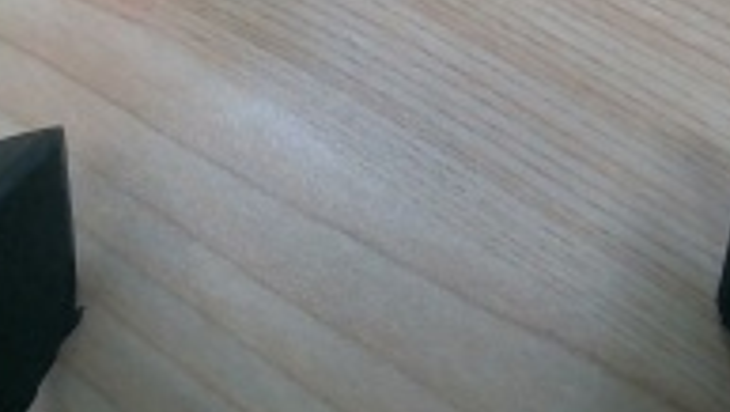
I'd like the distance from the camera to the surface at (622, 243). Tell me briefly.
The surface at (622, 243) sits 107 mm from the camera.
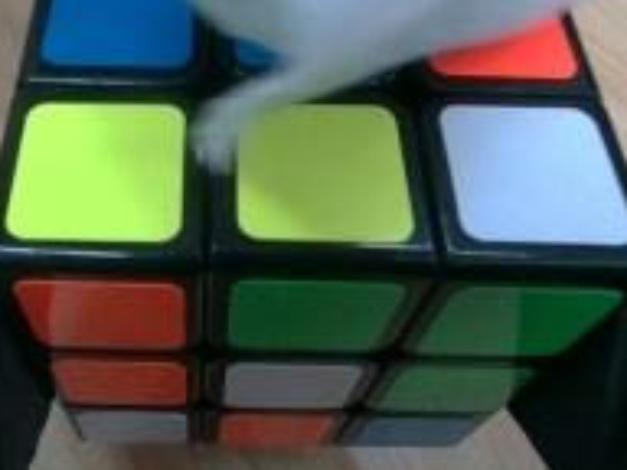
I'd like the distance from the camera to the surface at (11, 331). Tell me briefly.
The surface at (11, 331) sits 61 mm from the camera.
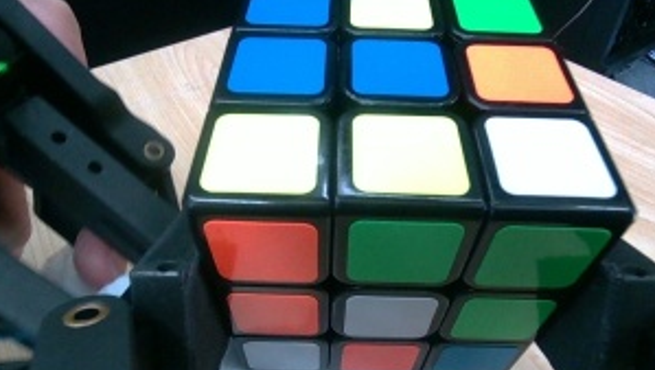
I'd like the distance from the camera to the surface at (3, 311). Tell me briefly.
The surface at (3, 311) sits 85 mm from the camera.
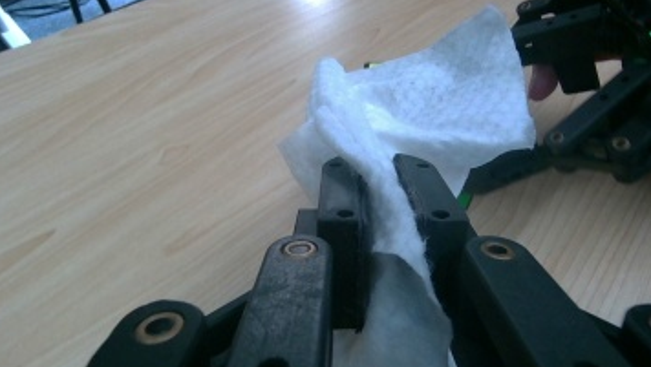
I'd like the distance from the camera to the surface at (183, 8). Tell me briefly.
The surface at (183, 8) sits 359 mm from the camera.
